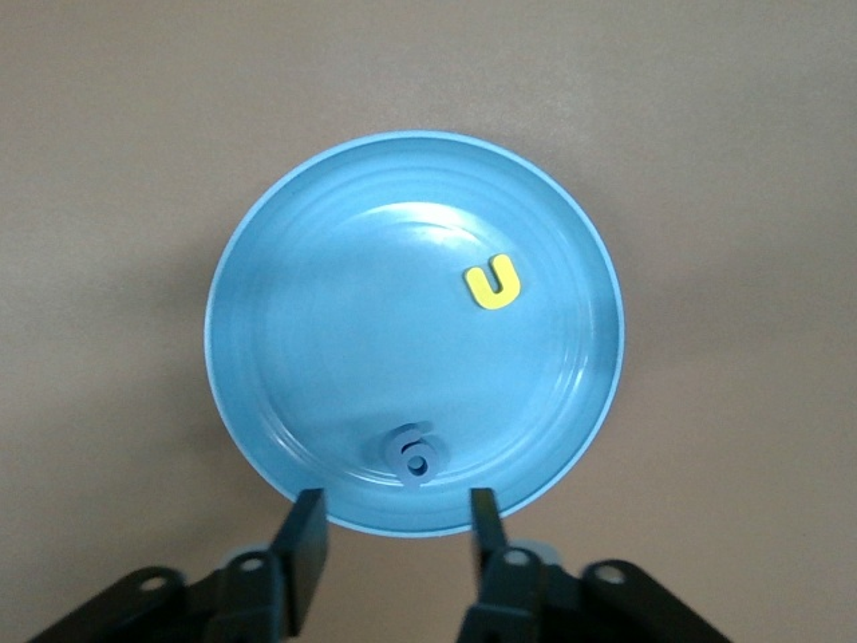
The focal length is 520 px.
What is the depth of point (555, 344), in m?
0.27
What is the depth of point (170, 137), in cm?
24.1
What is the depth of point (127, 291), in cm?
25.4
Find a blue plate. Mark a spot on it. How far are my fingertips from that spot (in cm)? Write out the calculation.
Where the fingertips would meet: pixel (397, 512), depth ~ 16.4 cm
Blue plate: pixel (391, 381), depth ~ 26.8 cm
Forward = object depth - fingertip depth = 26.8 - 16.4 = 10.4 cm
Right of the fingertips ~ -1.0 cm
Down from the fingertips ~ -3.0 cm
Total distance = sqrt(forward**2 + right**2 + down**2) = sqrt(10.4**2 + (-1.0)**2 + (-3.0)**2) = 10.9 cm
